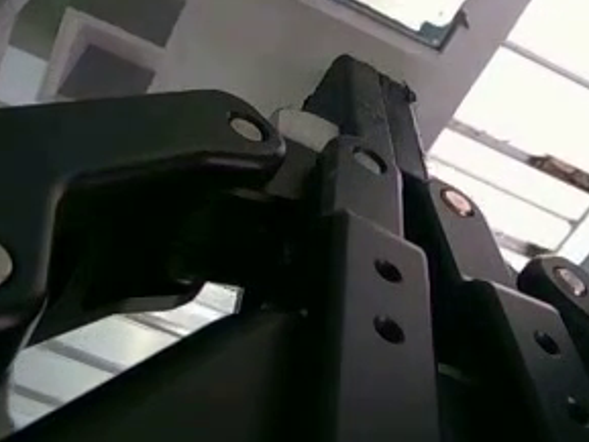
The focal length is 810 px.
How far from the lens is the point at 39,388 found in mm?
417

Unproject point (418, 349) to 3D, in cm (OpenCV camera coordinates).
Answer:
(1.3, 1.3, 8.4)

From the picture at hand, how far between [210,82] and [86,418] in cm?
24.3

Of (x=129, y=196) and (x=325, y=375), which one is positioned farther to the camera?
(x=129, y=196)

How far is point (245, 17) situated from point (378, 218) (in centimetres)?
19.3

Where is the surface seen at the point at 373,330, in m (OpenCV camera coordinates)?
(0.008, 0.011, 0.082)

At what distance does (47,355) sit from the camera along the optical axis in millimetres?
403

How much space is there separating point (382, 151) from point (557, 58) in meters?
0.189

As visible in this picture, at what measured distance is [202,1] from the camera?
11.09 inches

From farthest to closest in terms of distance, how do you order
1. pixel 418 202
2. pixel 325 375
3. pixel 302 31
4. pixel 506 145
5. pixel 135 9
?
1. pixel 506 145
2. pixel 302 31
3. pixel 135 9
4. pixel 418 202
5. pixel 325 375

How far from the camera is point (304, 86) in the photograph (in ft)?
0.984

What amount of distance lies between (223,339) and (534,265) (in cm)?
5.5

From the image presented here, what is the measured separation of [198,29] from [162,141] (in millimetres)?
198

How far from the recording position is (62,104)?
9.7 centimetres

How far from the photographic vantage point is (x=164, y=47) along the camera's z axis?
0.253 meters

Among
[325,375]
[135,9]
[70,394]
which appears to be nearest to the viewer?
[325,375]

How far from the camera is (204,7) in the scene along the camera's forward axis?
0.927ft

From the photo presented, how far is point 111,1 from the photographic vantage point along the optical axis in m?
0.261

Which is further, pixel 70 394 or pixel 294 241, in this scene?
pixel 70 394

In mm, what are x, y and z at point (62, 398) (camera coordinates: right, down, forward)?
(-118, 89, 420)

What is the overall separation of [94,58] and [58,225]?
0.190 m

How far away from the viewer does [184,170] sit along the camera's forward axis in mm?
100

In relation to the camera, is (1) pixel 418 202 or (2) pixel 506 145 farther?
(2) pixel 506 145
